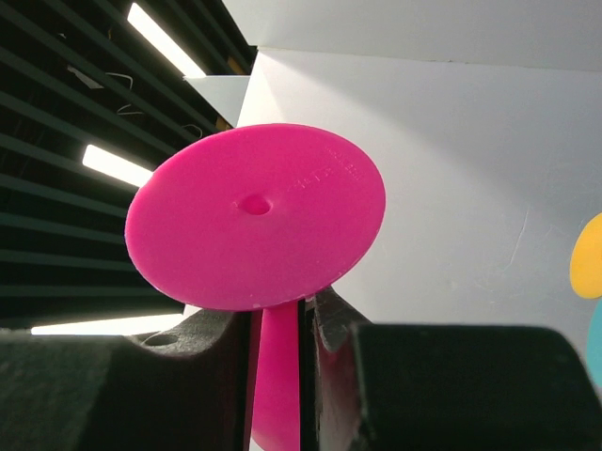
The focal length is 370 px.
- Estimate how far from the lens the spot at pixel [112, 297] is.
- Roughly 218.8 centimeters
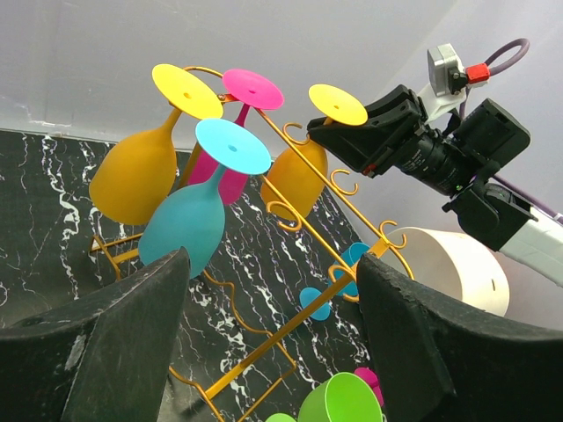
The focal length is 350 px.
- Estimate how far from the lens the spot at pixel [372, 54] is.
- Roughly 86.9 centimeters
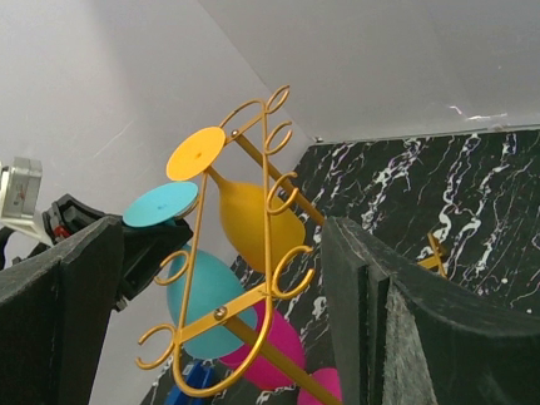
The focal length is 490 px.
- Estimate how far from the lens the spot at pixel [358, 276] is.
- Roughly 10.7 centimeters
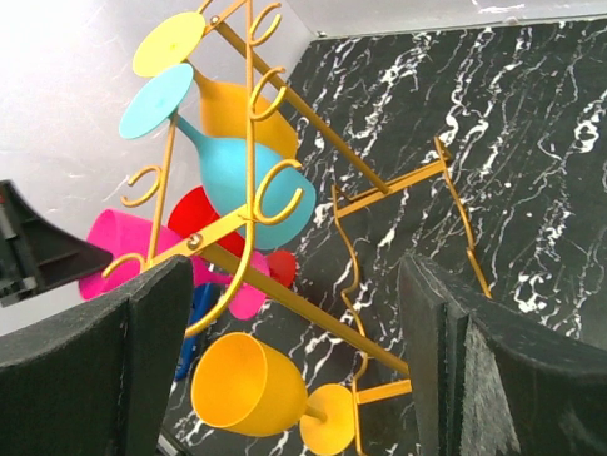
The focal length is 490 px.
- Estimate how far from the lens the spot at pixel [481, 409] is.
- Roughly 8.0 centimeters
